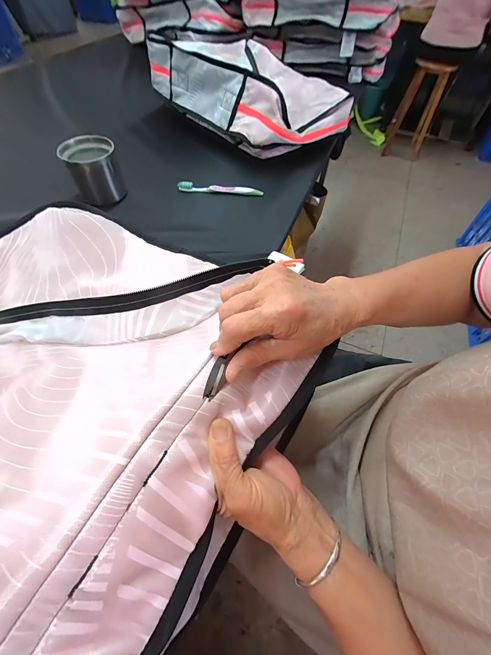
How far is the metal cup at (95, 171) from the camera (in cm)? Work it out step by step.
Opposite edges: (76, 135), (117, 204)
True span across the view ≈ 16.9 cm
Span in the image = √((117 − 76)² + (204 − 135)²) = 80 px
Focal length ≈ 280 px
Depth = focal length × true span ÷ span in the image = 280 × 16.9 ÷ 80 = 59.1 cm
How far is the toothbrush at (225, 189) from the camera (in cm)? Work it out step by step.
Opposite edges: (176, 186), (263, 194)
True span across the view ≈ 19.6 cm
Span in the image = √((263 − 176)² + (194 − 186)²) = 87 px
Depth = focal length × true span ÷ span in the image = 280 × 19.6 ÷ 87 = 63.1 cm
